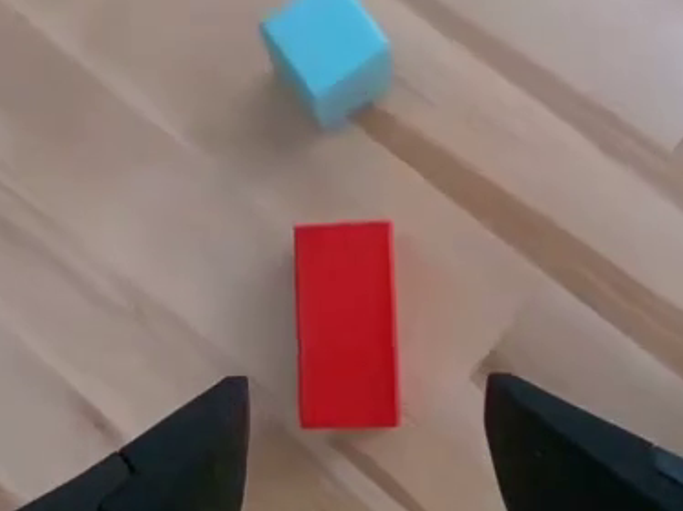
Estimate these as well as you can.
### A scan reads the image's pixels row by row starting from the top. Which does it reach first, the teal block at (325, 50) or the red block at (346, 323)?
the teal block

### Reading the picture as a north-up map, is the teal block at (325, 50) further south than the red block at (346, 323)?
no

